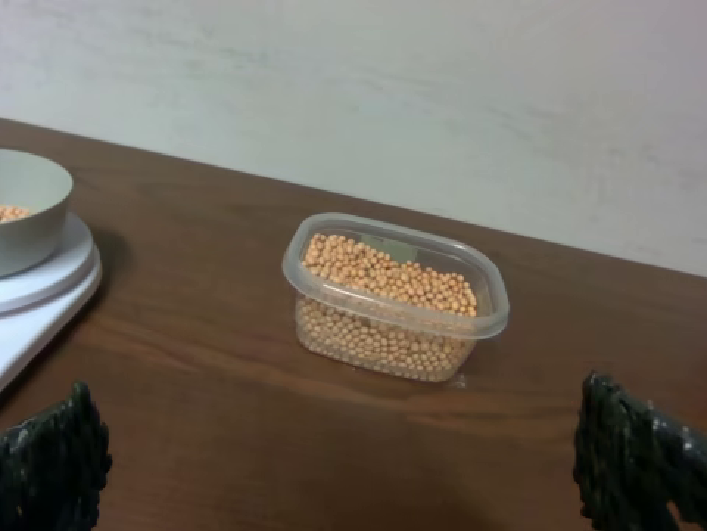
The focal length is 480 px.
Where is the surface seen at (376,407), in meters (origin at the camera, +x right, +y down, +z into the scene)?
(0.015, 0.097, 0.327)

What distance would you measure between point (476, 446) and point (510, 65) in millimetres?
426

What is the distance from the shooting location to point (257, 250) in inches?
18.32

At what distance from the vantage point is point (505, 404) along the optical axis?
35.7 cm

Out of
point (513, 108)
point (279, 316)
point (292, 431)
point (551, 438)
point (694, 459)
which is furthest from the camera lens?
point (513, 108)

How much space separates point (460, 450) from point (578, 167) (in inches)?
17.00

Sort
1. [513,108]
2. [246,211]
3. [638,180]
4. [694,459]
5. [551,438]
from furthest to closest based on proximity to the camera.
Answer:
[638,180] > [513,108] > [246,211] > [551,438] > [694,459]

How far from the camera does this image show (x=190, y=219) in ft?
1.604

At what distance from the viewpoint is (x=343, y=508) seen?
261mm

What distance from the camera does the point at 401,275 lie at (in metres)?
0.373

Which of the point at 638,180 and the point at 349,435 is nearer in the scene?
the point at 349,435

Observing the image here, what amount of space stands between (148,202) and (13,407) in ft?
0.917

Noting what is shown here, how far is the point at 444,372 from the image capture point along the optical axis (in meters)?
0.351

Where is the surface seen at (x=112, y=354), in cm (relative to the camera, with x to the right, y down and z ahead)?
(-16.3, 6.0, 31.5)

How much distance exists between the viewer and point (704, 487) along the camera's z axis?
0.063m

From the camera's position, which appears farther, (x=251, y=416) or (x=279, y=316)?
(x=279, y=316)

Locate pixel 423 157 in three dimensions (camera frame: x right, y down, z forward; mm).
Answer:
(87, -136, 604)

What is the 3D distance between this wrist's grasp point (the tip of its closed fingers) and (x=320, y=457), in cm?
20.6

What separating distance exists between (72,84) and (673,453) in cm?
68.8

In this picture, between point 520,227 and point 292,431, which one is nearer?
point 292,431

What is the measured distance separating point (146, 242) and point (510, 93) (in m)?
0.434

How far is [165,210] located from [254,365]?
9.43 inches

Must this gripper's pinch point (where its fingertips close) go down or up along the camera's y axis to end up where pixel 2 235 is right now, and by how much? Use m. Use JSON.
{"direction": "up", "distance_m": 0.052}

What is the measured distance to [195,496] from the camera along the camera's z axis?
24.7 cm

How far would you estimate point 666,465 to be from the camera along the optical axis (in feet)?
0.227

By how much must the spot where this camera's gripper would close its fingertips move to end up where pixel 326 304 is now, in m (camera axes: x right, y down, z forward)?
(-0.013, -0.009, 0.219)

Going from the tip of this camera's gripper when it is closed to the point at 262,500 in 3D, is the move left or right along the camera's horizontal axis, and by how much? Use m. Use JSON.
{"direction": "left", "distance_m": 0.044}
